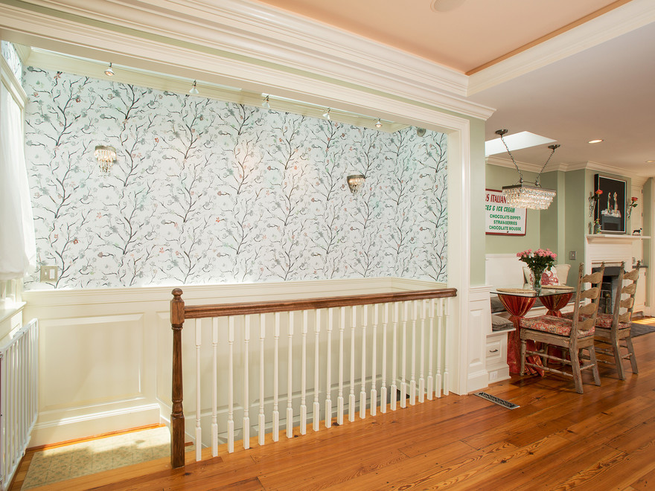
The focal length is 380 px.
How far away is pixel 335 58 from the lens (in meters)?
2.54

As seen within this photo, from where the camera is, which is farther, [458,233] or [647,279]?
[647,279]

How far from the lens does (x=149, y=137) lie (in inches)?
124

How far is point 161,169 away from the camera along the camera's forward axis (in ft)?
10.5

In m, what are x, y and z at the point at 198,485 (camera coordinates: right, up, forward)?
(-0.68, -1.26, 2.01)

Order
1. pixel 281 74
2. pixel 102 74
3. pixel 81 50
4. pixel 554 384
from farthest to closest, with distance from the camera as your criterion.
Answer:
1. pixel 554 384
2. pixel 102 74
3. pixel 281 74
4. pixel 81 50

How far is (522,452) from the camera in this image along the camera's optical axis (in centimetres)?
235

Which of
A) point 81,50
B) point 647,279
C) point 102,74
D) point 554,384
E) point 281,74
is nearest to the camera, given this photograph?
point 81,50

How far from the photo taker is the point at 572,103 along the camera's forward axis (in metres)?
3.24

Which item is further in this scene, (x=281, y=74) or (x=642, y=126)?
(x=642, y=126)

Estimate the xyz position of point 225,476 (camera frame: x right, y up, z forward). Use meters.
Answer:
(-0.56, -1.27, 2.09)

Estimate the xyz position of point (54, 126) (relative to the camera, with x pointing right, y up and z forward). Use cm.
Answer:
(-202, 88, 285)

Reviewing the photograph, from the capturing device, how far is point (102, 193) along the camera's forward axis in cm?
301

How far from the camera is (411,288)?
401 cm

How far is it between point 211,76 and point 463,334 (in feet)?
9.14

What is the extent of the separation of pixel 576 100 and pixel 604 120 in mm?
806

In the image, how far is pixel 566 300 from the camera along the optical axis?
4.32 m

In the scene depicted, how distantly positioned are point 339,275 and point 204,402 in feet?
5.77

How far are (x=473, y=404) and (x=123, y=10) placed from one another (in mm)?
3545

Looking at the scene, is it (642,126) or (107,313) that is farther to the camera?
(642,126)

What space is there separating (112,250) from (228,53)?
180 centimetres

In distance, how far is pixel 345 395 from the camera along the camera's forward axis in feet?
13.3

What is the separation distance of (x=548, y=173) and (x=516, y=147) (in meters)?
1.48
